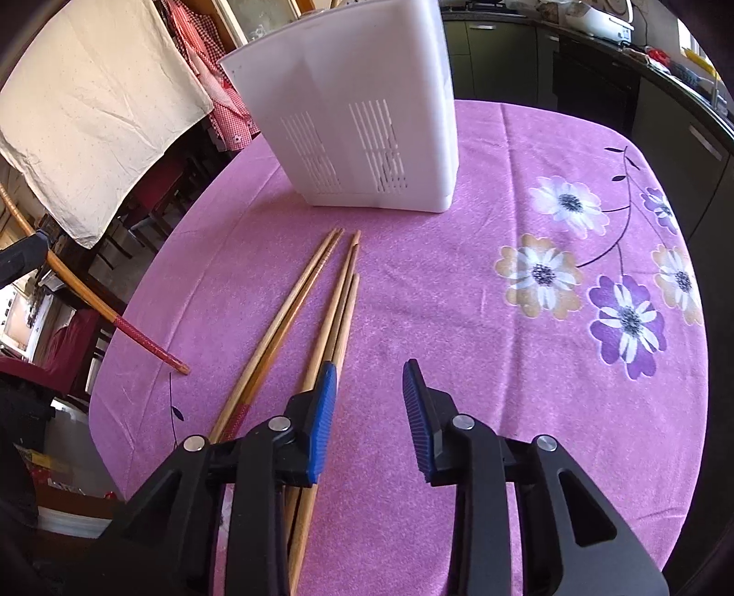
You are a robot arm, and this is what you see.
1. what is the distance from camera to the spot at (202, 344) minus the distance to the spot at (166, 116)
-52.6 cm.
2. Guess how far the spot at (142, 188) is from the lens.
112.7 cm.
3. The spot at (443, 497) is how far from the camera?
11.3 cm.
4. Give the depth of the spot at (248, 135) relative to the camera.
96.8 cm.
